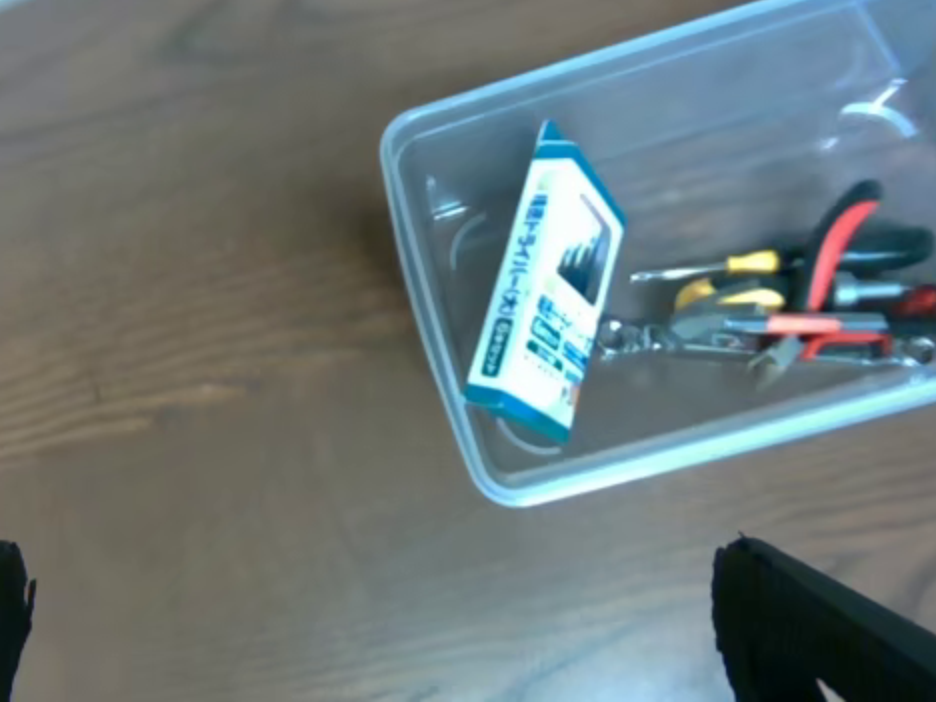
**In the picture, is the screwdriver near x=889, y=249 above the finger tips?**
Yes.

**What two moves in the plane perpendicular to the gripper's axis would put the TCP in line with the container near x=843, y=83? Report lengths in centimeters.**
25.8 cm to the right, 4.4 cm up.

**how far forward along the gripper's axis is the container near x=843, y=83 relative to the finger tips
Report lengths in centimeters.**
Approx. 32.7 cm.

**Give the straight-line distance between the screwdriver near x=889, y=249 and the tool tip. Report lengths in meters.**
Approx. 0.356 m.

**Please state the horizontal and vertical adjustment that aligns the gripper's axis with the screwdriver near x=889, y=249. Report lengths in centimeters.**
25.5 cm to the right, 3.0 cm down.

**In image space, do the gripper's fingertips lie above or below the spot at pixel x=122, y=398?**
Below.

